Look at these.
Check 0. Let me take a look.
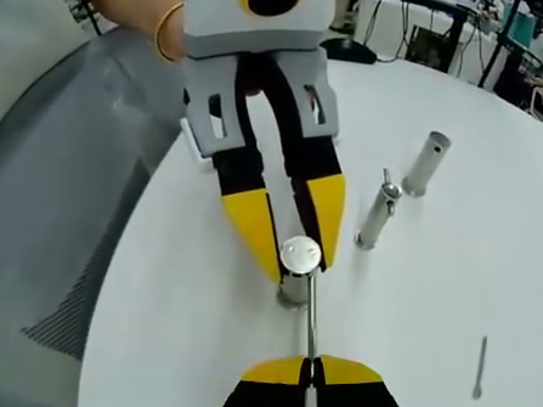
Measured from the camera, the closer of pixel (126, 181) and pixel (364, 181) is pixel (364, 181).
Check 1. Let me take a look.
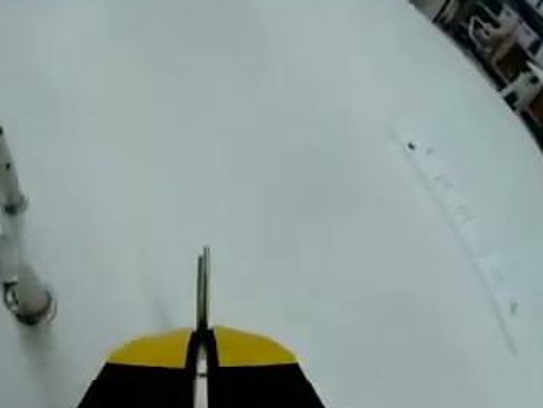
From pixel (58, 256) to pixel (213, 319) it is 3.7 inches.
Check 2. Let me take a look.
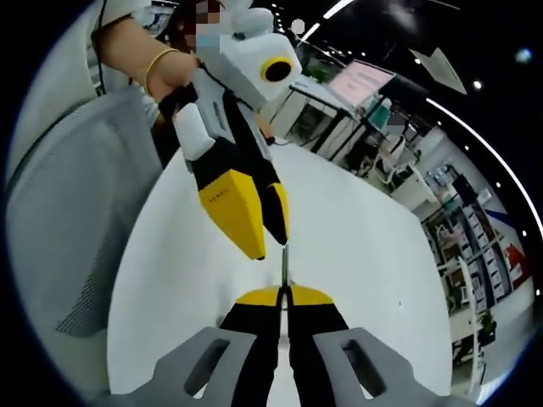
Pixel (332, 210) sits 16.7 inches from the camera.
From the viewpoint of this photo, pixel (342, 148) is 79.9 inches away.
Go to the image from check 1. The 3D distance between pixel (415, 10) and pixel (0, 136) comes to 39.4 inches.
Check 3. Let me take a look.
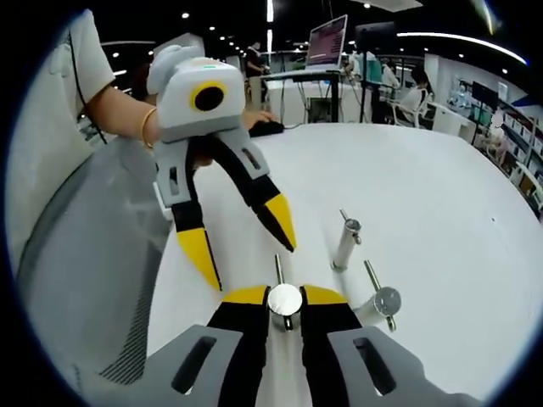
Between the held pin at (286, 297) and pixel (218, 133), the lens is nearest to the held pin at (286, 297).
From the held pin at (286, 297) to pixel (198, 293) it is 4.3 inches.
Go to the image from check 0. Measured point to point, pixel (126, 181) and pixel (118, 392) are 8.8 inches apart.
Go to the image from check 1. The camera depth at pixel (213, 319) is 7.3 inches.
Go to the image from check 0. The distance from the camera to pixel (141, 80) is 10.1 inches.
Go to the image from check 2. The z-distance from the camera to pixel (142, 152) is 8.4 inches.
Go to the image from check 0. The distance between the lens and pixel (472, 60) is 48.1 inches.
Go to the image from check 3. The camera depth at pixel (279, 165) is 12.6 inches.
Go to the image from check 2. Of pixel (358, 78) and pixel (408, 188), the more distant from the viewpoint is pixel (408, 188).
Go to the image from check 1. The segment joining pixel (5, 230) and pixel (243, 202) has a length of 6.0 inches.
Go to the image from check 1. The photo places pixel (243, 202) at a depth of 9.3 inches.
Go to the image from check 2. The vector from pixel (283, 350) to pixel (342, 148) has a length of 86.3 inches.
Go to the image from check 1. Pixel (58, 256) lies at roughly 6.4 inches from the camera.
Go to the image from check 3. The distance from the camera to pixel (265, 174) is 6.0 inches.
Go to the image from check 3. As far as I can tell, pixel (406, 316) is 4.5 inches from the camera.
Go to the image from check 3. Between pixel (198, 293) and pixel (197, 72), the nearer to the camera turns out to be pixel (197, 72).
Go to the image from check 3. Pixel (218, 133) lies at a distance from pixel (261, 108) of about 142.5 inches.
